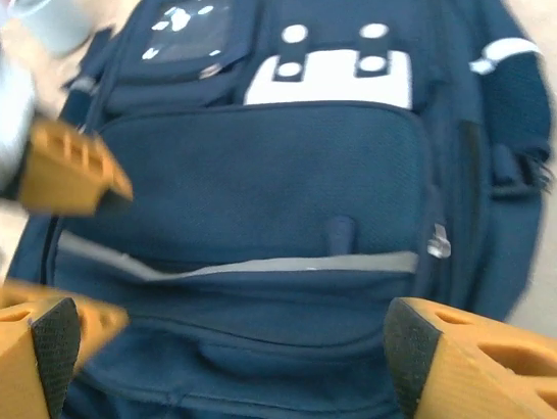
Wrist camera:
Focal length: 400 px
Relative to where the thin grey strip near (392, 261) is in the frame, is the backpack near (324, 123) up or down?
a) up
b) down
a) up
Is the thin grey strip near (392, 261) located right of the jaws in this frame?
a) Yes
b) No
a) Yes
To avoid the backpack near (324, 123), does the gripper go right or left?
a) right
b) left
b) left
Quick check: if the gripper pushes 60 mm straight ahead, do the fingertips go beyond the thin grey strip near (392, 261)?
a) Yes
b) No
b) No
